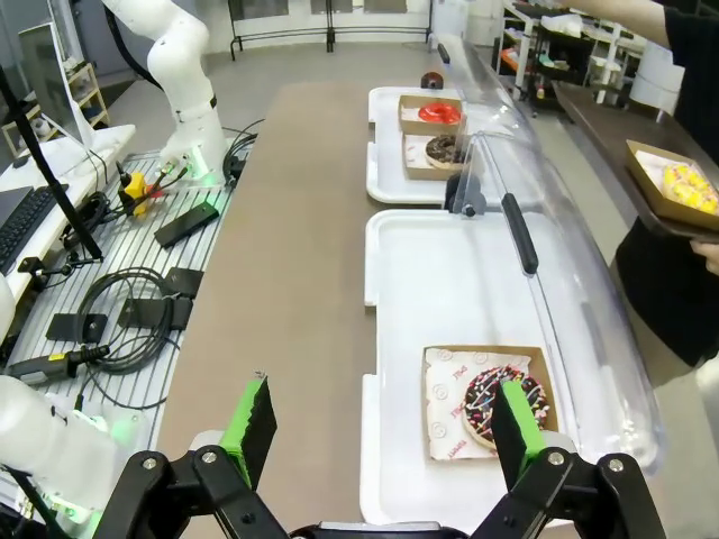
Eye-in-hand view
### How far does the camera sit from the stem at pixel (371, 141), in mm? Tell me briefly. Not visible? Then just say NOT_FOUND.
NOT_FOUND

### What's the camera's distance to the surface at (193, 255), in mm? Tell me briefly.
The z-distance from the camera to the surface at (193, 255) is 813 mm.

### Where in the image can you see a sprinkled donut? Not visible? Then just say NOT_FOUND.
(481, 395)

